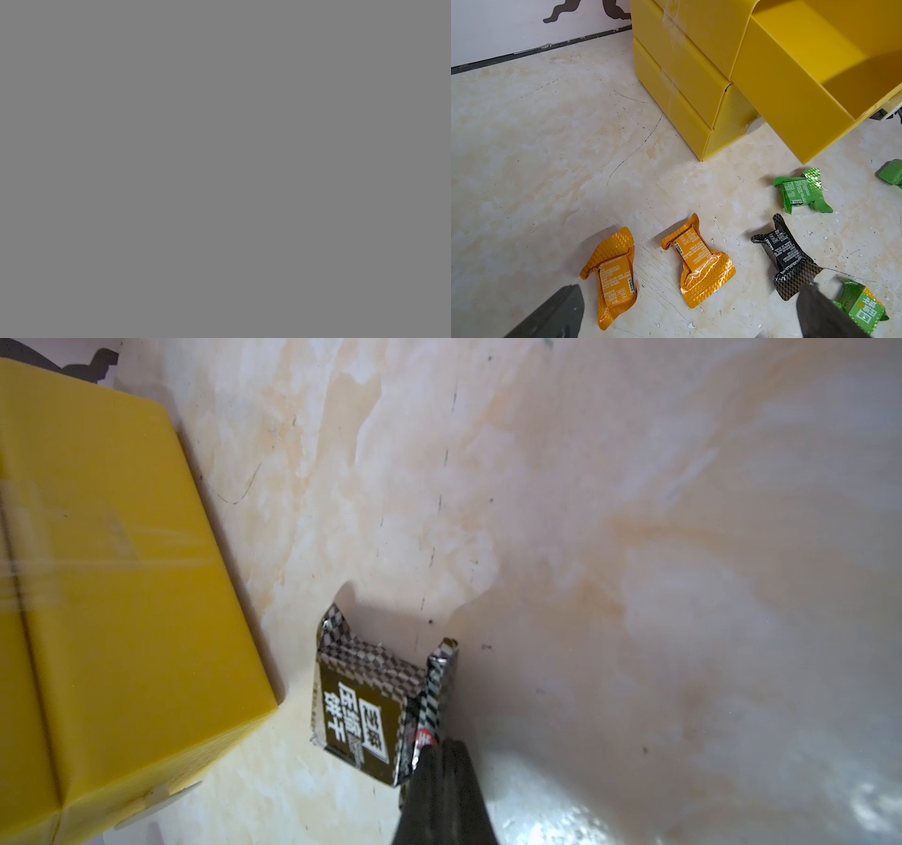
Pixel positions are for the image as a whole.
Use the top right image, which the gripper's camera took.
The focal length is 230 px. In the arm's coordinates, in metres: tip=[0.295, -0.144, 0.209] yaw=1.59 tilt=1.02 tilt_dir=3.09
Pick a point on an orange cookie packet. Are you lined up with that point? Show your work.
Orange cookie packet: pixel (613, 278)
Spot straight below the gripper: (666, 311)
Error right in the picture ≈ -0.059 m
Error up in the picture ≈ 0.030 m
Picture right, in the arm's axes = (cos(yaw), sin(yaw)) = (cos(1.59), sin(1.59)) = (-0.019, 1.000)
Picture up, in the arm's axes = (-sin(yaw), cos(yaw)) = (-1.000, -0.019)
Move = error right * picture right + error up * picture up = -0.059 * (-0.019, 1.000) + 0.030 * (-1.000, -0.019) = (-0.029, -0.060) m
Target = tip + move = (0.295, -0.144) + (-0.029, -0.060) = (0.266, -0.204) m
Length of the move = sqrt((-0.029)^2 + (-0.060)^2) = 0.067 m
Lined up (within 0.02 m)? 0.067 >= 0.02, so no
